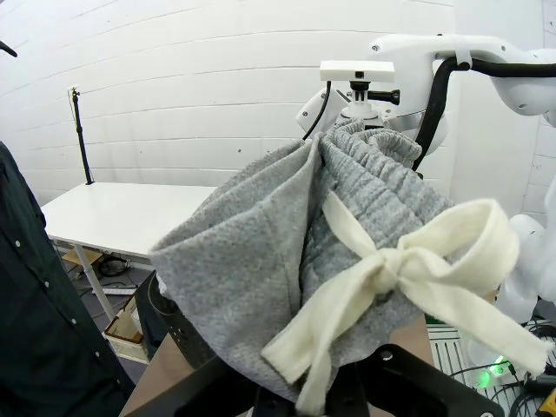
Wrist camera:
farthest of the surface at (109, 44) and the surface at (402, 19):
surface at (109, 44)
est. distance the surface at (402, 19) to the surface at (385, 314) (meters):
1.67
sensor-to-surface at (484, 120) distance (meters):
1.35
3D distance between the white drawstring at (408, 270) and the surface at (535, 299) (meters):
0.74
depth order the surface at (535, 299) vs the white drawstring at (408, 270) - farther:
surface at (535, 299)
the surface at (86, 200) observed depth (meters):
1.36
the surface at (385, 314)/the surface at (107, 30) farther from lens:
surface at (107, 30)
